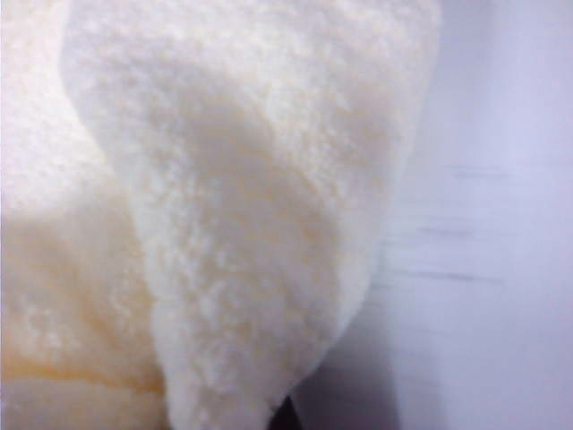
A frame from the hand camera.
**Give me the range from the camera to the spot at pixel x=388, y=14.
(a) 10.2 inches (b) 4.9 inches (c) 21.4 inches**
b

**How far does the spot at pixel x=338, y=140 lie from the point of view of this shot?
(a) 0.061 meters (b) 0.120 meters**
b

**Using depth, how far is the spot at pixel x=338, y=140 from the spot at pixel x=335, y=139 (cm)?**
0.1 centimeters

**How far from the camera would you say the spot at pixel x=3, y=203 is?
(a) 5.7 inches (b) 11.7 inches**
a

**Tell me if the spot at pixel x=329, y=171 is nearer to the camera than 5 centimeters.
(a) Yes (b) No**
b

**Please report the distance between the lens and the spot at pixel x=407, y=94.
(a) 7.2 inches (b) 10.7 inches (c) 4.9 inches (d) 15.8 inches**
c

